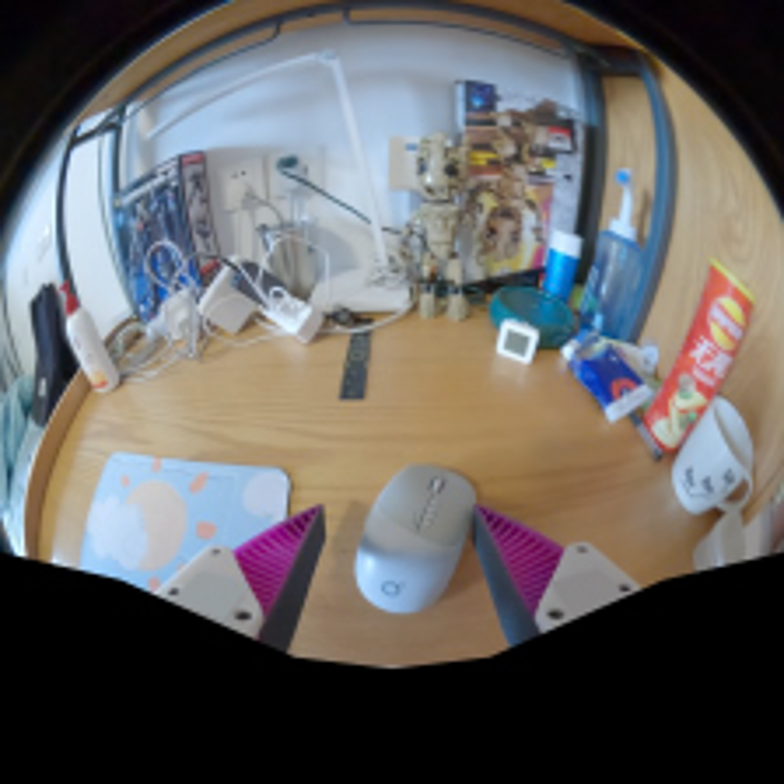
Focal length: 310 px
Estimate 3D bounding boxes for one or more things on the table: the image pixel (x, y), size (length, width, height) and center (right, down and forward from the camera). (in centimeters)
1. white computer mouse: [418, 526], [10.1, 6.1, 4.0], [1.5, 9.5, 18.1] cm

